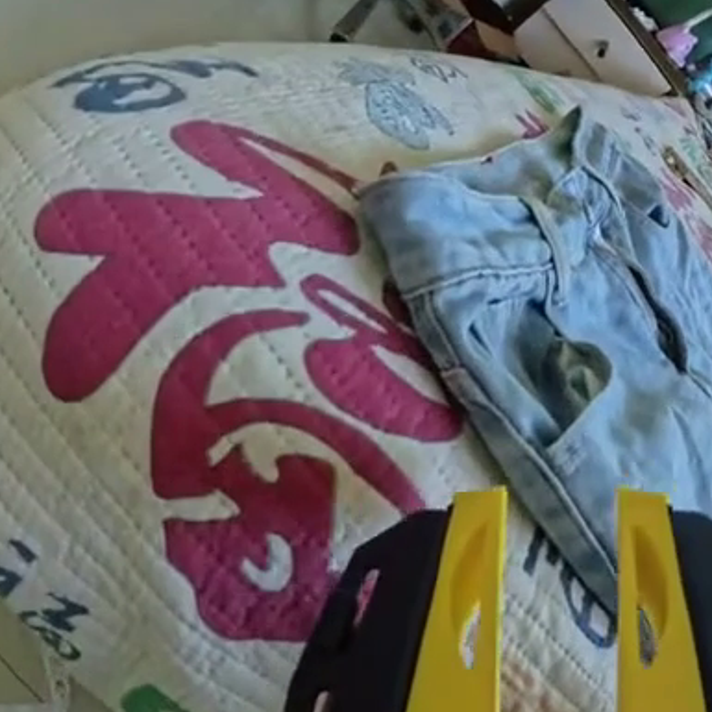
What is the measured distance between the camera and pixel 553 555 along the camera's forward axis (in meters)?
0.212

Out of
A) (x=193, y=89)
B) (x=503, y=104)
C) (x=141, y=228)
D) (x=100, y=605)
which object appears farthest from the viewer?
(x=503, y=104)

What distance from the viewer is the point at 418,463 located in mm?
199

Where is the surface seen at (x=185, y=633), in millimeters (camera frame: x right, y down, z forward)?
(-57, 78, 145)

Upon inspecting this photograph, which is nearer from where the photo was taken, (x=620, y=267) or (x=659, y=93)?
(x=620, y=267)

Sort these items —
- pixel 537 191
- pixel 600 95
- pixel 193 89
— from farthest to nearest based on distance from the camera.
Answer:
pixel 600 95 > pixel 537 191 > pixel 193 89

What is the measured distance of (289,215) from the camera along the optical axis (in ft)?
0.694

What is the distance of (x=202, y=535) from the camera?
159 millimetres

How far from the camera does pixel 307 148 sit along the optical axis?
241mm

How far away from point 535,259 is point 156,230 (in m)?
0.187

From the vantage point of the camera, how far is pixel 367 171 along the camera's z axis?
0.853 feet

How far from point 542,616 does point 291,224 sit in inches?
7.56

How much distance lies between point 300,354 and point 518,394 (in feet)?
0.315

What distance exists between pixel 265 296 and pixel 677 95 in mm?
1868

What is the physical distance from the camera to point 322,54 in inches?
12.56

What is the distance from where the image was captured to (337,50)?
0.335 metres

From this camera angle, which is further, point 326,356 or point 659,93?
point 659,93

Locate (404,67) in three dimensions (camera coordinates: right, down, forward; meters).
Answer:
(0.019, -0.210, 0.363)

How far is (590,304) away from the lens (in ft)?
1.074

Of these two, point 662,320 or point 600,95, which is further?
point 600,95

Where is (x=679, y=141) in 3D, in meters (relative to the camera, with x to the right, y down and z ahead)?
(0.702, -0.555, 1.038)

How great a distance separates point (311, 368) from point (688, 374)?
0.337 m

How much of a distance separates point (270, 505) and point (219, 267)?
81 mm
